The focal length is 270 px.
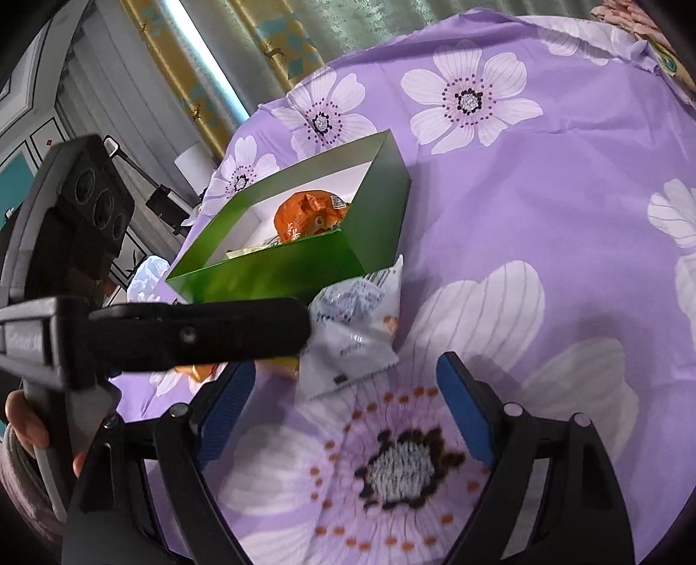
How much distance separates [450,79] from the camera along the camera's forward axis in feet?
1.081

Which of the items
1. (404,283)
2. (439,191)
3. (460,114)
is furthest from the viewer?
(460,114)

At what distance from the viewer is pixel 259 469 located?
0.443ft

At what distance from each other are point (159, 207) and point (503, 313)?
1.538 meters

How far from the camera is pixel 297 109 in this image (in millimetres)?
474

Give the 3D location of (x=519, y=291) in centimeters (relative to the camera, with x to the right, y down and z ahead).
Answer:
(10.4, 0.5, 14.0)

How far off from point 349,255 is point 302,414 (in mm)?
106

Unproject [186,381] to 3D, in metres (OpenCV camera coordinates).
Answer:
(-0.175, 0.105, 0.235)

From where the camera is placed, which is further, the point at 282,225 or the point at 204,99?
the point at 204,99

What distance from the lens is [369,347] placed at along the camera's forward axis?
0.403 ft

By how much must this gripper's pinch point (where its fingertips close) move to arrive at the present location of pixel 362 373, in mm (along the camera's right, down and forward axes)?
(6, 10, 3)

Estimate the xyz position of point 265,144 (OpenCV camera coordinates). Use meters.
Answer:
(-0.206, -0.343, 0.568)

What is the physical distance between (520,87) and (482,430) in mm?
460

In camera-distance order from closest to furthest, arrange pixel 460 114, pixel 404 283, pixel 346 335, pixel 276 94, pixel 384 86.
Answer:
1. pixel 346 335
2. pixel 404 283
3. pixel 460 114
4. pixel 384 86
5. pixel 276 94

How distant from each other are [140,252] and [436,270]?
264.7 cm

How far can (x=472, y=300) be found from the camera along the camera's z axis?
6.08 inches

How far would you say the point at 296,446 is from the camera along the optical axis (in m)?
0.140

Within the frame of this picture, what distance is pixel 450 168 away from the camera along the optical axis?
0.287 m

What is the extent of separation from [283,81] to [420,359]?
1082 millimetres

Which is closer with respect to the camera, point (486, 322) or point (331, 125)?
point (486, 322)

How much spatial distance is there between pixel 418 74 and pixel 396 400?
49.1 centimetres

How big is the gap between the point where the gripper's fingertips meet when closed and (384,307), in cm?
3.7

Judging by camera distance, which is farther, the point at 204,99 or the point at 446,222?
the point at 204,99

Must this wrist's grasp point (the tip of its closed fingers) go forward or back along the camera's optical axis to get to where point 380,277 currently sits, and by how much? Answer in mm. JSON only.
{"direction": "forward", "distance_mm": 24}

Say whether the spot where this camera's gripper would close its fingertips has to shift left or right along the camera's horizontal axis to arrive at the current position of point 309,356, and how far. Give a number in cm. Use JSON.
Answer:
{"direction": "left", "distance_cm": 2.4}

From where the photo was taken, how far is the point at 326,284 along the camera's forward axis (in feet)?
0.628

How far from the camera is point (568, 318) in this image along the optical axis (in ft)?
0.379
